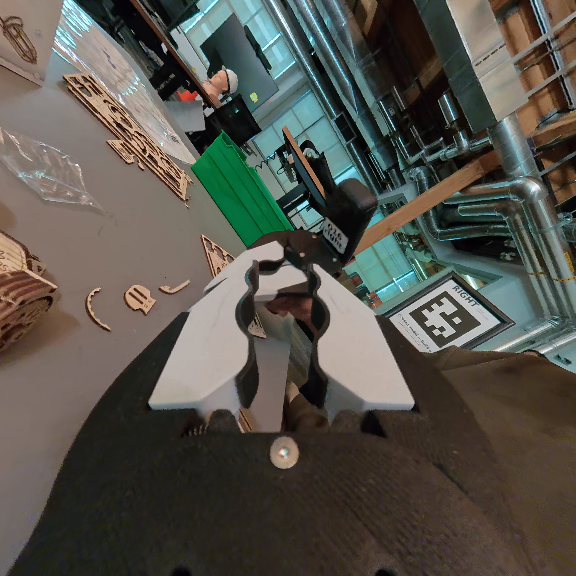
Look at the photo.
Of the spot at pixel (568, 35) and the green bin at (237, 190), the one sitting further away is the spot at pixel (568, 35).
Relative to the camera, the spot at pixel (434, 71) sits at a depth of 3018 mm.
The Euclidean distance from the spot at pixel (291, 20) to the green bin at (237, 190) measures 6877 mm.
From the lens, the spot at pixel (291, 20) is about 4944 mm away.
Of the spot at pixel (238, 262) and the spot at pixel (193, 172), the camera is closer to the spot at pixel (238, 262).
